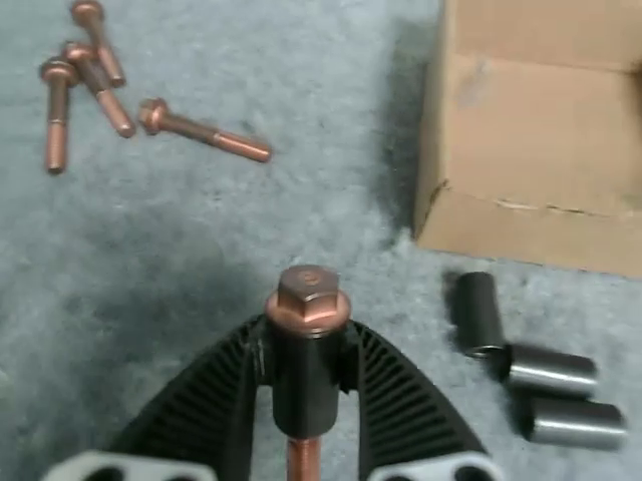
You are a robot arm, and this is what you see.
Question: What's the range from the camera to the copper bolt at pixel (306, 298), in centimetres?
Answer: 11 centimetres.

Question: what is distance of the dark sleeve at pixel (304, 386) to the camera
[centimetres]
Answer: 11 centimetres.

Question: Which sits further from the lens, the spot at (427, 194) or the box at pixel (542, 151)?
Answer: The box at pixel (542, 151).

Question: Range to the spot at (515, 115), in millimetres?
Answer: 282 millimetres.

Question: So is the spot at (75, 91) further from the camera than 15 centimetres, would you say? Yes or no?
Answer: Yes.

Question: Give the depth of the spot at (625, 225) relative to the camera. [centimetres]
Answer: 20 centimetres.

